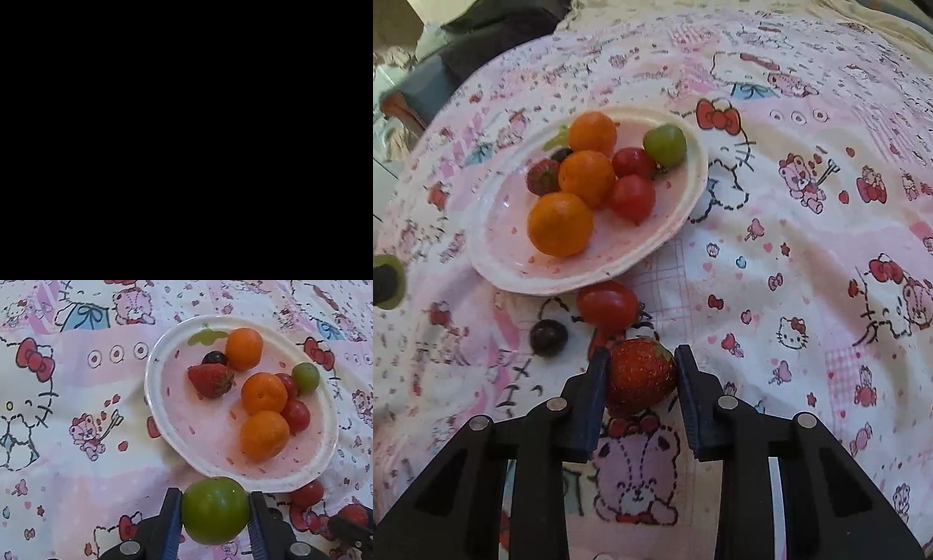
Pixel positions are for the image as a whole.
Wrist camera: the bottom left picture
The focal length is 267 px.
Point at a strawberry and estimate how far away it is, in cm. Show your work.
Position in the image: (212, 381)
Opposite edges: (190, 381), (233, 381)
Apparent span = 233 - 190 = 43 px
True span ≈ 4.0 cm
Distance = focal length * true span / apparent span = 267 * 4.0 / 43 = 24.8 cm
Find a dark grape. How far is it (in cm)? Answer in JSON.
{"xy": [214, 357], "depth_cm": 25.8}
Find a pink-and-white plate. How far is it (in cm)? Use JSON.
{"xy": [212, 433], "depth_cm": 23.7}
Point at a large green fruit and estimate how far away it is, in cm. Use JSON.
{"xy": [214, 510], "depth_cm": 10.6}
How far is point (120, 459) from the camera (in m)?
0.195
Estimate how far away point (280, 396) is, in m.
0.240
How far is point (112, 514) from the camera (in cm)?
16.8
